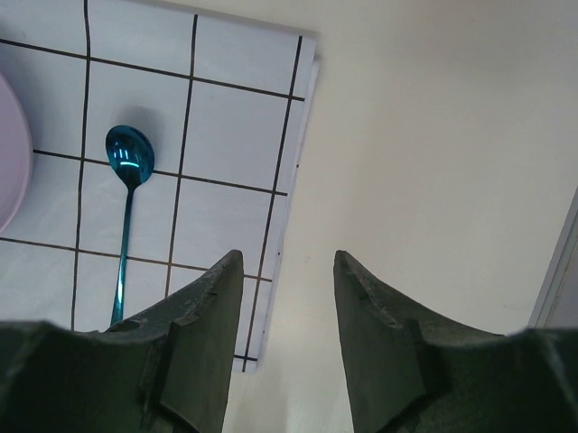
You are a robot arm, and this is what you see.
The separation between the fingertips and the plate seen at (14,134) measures 269 mm.
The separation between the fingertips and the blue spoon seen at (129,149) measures 189 mm.
